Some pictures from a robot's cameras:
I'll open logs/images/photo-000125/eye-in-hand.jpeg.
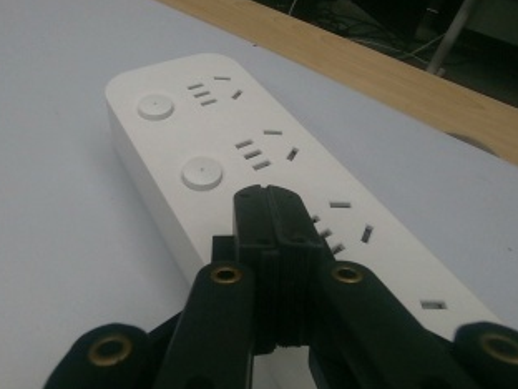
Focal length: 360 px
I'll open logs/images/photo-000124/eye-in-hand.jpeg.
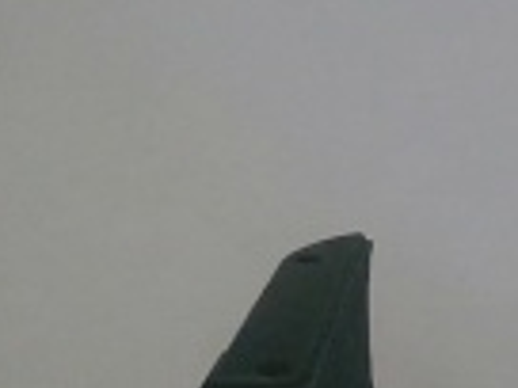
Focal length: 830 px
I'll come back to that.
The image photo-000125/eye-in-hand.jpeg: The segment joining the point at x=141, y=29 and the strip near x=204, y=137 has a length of 16.0 centimeters.
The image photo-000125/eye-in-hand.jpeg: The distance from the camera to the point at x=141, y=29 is 25.2 centimeters.
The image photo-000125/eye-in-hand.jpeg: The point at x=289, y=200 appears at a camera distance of 9.3 centimeters.
